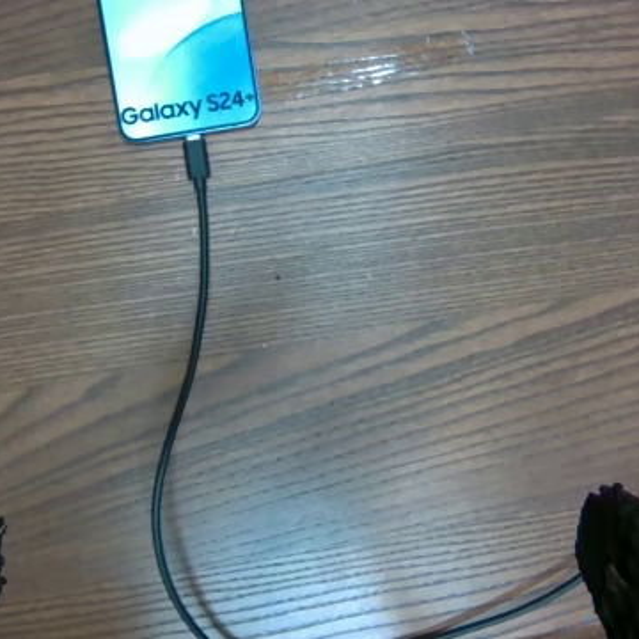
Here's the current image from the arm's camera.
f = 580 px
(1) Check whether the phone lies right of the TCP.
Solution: No
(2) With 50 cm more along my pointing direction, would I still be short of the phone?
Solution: No
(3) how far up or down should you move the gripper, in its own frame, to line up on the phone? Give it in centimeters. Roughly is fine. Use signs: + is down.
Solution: -6
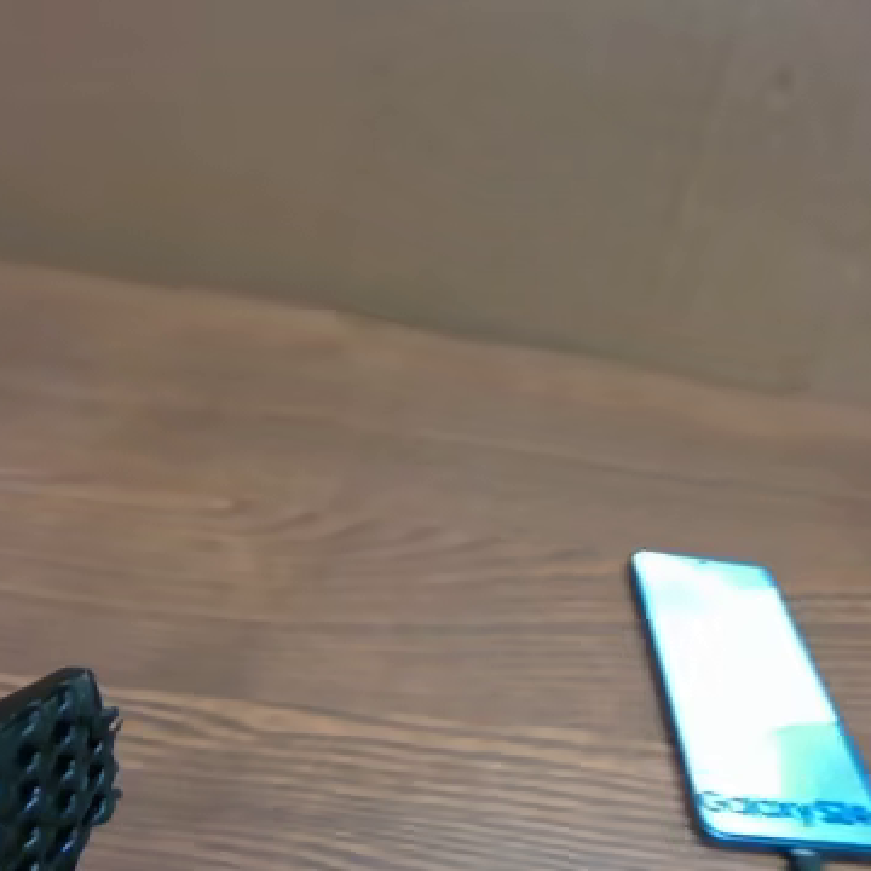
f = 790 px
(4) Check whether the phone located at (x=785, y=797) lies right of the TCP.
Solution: Yes
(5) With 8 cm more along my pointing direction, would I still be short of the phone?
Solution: Yes
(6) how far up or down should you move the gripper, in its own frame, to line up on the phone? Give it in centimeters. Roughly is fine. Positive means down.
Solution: 17
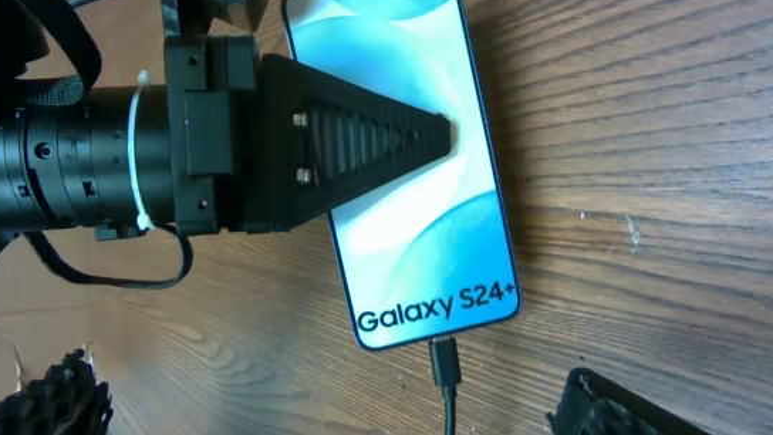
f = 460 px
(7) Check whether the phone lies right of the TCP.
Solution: Yes
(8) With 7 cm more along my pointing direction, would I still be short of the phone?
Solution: Yes
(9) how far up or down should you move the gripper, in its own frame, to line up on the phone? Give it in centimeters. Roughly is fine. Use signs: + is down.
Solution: -7
